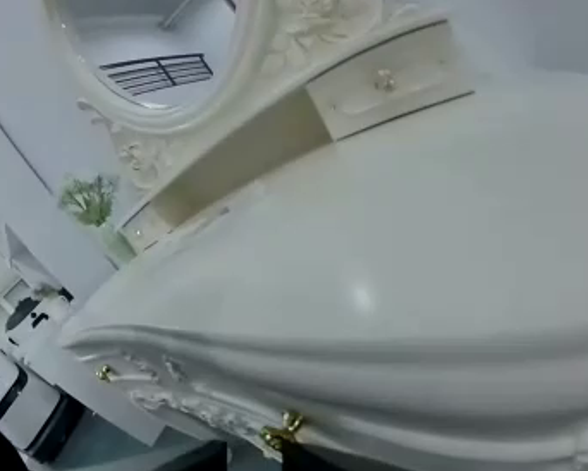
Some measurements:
<question>Camera-wise, the spot at pixel (207, 88) or the spot at pixel (396, 88), which is closer?</question>
<answer>spot at pixel (396, 88)</answer>
<question>How far into the scene is the spot at pixel (270, 131), counting from the camera (mm)? Number only.</question>
<answer>393</answer>
<question>Compared with the spot at pixel (67, 367), is the spot at pixel (382, 128) farther from the camera? (yes/no)</question>
<answer>No.</answer>
<question>Find the distance between the spot at pixel (284, 153) and the camera. Measure in mm. Number only.</question>
<answer>434</answer>
<question>Looking at this photo, what's the depth of the spot at pixel (126, 183) (mm)? Number only.</question>
<answer>662</answer>
<question>How far do you reckon the spot at pixel (396, 88) is from the spot at pixel (382, 128) (mm)? Number only.</question>
<answer>46</answer>
